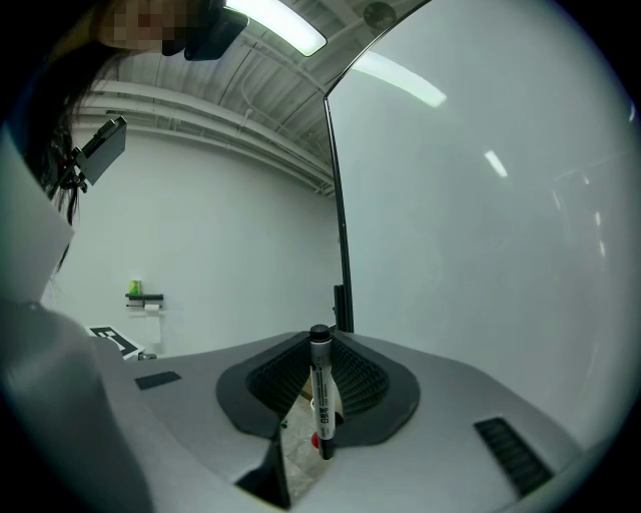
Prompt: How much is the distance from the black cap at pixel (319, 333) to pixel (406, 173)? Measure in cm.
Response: 21.2 cm

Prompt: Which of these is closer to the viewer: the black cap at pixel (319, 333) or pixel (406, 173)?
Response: the black cap at pixel (319, 333)

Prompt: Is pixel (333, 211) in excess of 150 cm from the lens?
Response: yep

